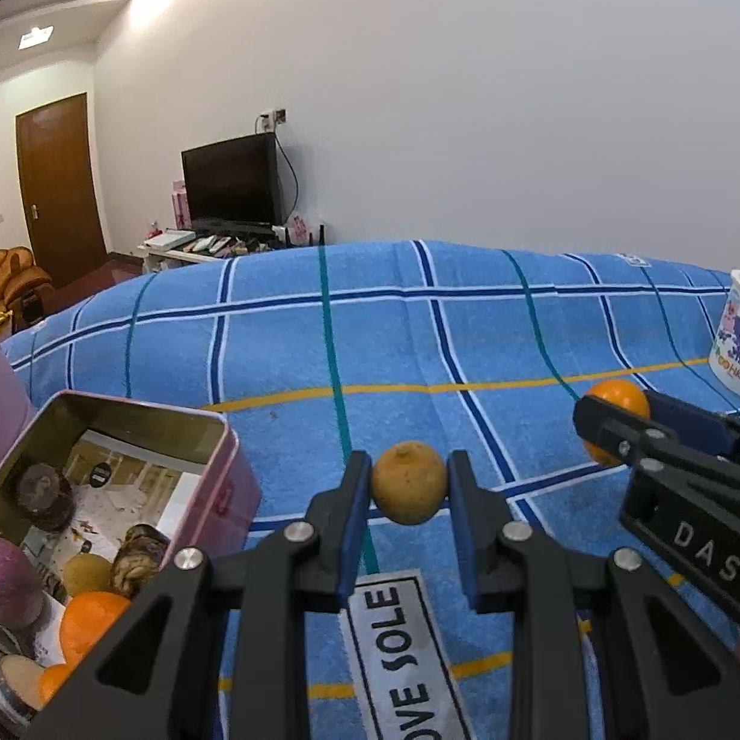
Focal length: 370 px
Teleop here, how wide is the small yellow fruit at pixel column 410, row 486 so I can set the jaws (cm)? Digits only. 2.3
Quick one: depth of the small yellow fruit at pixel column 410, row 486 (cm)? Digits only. 10.4
